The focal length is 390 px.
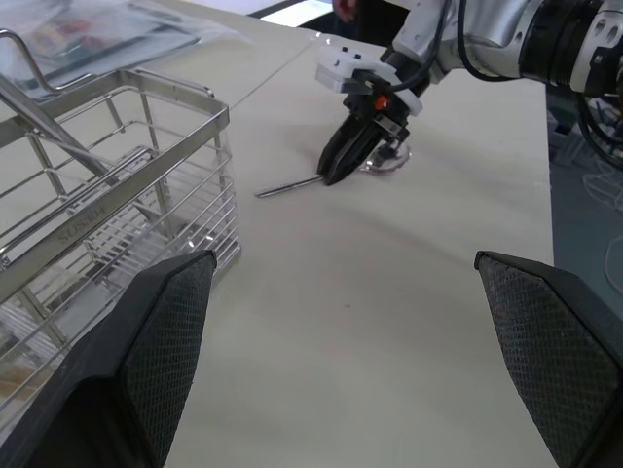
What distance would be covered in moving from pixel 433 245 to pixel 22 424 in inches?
12.88

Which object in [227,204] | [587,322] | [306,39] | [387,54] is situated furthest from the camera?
[306,39]

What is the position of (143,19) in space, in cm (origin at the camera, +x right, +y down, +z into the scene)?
(-27.2, -34.8, 61.8)

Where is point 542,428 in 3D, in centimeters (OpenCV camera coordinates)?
(4.5, 3.8, 7.4)

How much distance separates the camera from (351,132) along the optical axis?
0.369 m

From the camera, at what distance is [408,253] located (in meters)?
0.334

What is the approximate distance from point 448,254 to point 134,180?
26.1 cm

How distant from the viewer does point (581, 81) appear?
0.931 ft

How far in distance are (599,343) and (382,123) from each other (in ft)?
1.045

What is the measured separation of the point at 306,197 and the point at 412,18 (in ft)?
0.612

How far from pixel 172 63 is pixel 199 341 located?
1.942 ft

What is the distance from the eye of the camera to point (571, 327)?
0.065 metres

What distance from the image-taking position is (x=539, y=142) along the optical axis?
19.50 inches

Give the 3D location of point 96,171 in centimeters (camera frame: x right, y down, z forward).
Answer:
(-13.0, -3.8, 23.1)

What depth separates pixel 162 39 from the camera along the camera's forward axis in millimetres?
592

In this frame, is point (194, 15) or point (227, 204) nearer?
point (227, 204)

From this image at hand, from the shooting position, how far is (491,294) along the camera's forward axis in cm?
9.6

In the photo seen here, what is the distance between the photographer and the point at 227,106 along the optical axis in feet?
0.734

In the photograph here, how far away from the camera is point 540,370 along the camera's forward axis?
0.244 feet

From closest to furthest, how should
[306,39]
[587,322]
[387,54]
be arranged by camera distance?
[587,322] < [387,54] < [306,39]

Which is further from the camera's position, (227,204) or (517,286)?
(227,204)

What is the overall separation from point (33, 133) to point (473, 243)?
335 mm

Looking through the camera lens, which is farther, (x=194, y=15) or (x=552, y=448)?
(x=194, y=15)
